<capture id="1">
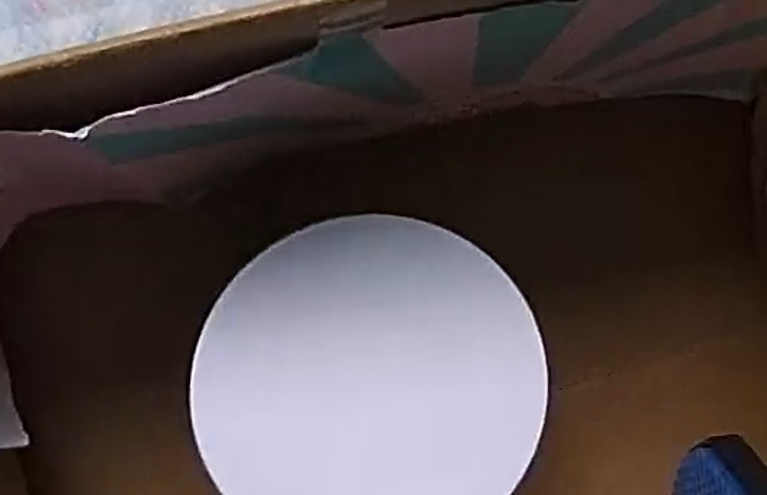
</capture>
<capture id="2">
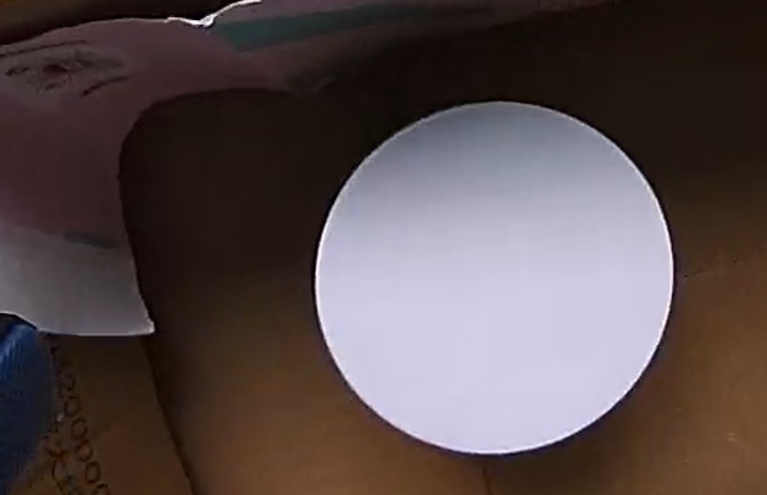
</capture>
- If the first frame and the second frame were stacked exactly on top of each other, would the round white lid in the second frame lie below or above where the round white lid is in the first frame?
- above
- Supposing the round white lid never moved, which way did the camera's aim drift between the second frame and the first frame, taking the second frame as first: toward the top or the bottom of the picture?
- the top
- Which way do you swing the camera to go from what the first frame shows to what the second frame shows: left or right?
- left
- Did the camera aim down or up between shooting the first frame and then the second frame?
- down
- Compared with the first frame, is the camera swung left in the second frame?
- yes
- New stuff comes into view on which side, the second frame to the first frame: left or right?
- right
